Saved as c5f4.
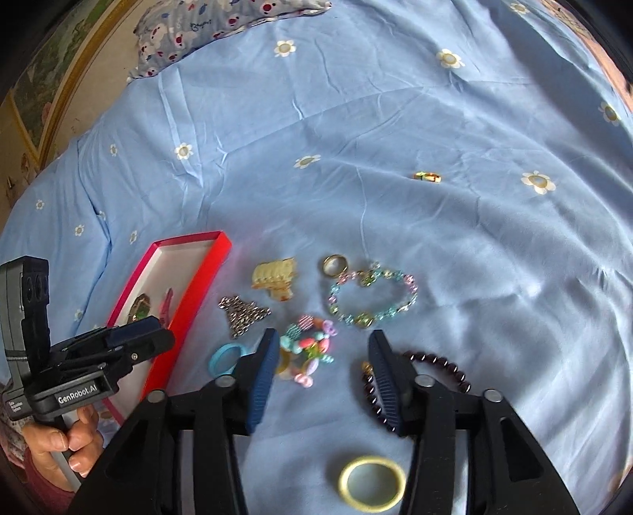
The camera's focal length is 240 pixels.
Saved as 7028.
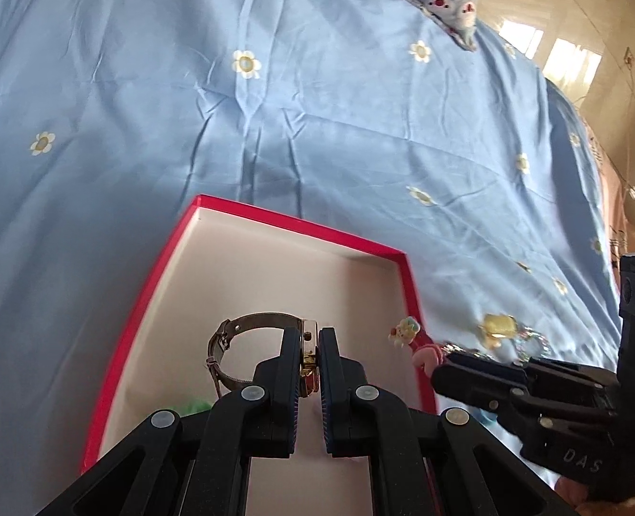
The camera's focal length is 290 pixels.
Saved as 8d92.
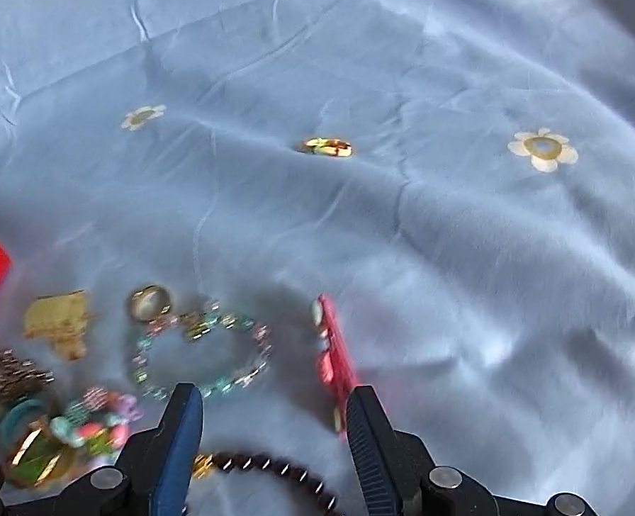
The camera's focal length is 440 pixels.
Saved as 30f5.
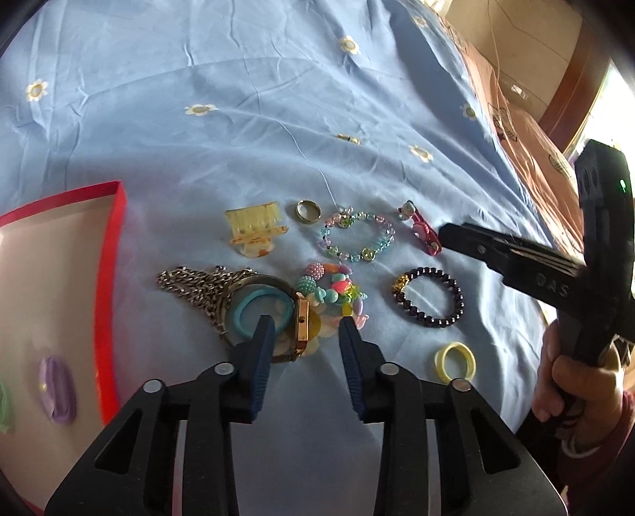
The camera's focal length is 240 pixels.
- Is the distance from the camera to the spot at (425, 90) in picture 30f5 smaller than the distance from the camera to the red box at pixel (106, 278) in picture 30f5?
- no
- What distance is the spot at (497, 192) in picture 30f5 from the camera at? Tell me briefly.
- It's 392 mm away.
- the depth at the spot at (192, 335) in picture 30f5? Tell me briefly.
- 138 mm or so.
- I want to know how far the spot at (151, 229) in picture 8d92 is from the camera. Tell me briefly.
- That's 253 mm.
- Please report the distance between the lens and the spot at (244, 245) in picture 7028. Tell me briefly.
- The spot at (244, 245) in picture 7028 sits about 259 mm away.
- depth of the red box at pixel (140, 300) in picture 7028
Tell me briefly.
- It's roughly 161 mm from the lens.
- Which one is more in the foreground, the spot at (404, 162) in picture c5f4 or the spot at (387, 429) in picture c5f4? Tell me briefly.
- Looks like the spot at (387, 429) in picture c5f4.
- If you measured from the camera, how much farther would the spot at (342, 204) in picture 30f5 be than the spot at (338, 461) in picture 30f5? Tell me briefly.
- Roughly 118 mm farther from the camera.
